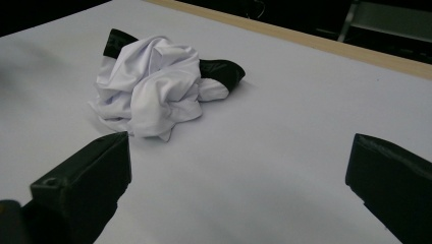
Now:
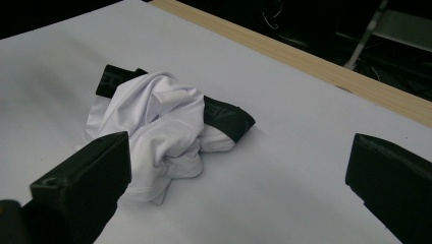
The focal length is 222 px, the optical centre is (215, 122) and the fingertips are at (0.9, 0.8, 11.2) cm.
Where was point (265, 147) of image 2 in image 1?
[256, 97]
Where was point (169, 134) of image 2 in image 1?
[171, 78]
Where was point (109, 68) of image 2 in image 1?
[114, 32]
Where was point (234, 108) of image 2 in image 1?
[226, 61]
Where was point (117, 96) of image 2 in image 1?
[122, 54]
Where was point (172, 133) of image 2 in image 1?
[173, 77]
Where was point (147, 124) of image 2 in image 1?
[150, 74]
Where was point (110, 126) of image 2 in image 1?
[119, 76]
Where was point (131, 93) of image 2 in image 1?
[135, 50]
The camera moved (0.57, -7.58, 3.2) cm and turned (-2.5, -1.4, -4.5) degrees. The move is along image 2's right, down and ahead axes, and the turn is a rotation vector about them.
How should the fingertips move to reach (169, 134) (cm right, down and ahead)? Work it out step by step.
Same point in image 1: (171, 78)
Lens distortion: small
Without the rotation = (171, 78) rotated by (2.5, 1.4, 4.5) degrees = (180, 65)
Parallax in y = 65 − 134 = -69 px
Pixels from centre = 65 − 122 = -57 px
Depth = (focal length × move down − pixels from centre × move ahead) ÷ parallax = (222 × (-7.58) − (-57) × 3.2) ÷ (-69) = (-1682.76 − (-182.4)) ÷ (-69) = -1500.36 ÷ (-69) = 21.7 cm
Right of the camera = (x − centre x) × depth ÷ focal length = (169 − 215) × 21.7 ÷ 222 = -4.5 cm
Down from the camera = (y − centre y) × depth ÷ focal length = (134 − 122) × 21.7 ÷ 222 = 1.2 cm
From the fingertips = (right, down, depth) − fingertips = (-4.5, 1.2, 21.7) − (0.9, 0.8, 11.2) = (-5.4, 0.4, 10.5) cm
Between the fingers? no
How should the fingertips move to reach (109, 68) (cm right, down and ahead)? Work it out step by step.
Same point in image 1: (114, 32)
Lens distortion: small
Without the rotation = (114, 32) rotated by (2.5, 1.4, 4.5) degrees = (126, 14)
Parallax in y = 14 − 68 = -54 px
Pixels from centre = 14 − 122 = -108 px
Depth = (focal length × move down − pixels from centre × move ahead) ÷ parallax = (222 × (-7.58) − (-108) × 3.2) ÷ (-54) = (-1682.76 − (-345.6)) ÷ (-54) = -1337.16 ÷ (-54) = 24.8 cm
Right of the camera = (x − centre x) × depth ÷ focal length = (109 − 215) × 24.8 ÷ 222 = -11.8 cm
Down from the camera = (y − centre y) × depth ÷ focal length = (68 − 122) × 24.8 ÷ 222 = -6.0 cm
From the fingertips = (right, down, depth) − fingertips = (-11.8, -6.0, 24.8) − (0.9, 0.8, 11.2) = (-12.7, -6.8, 13.6) cm
Between the fingers? no
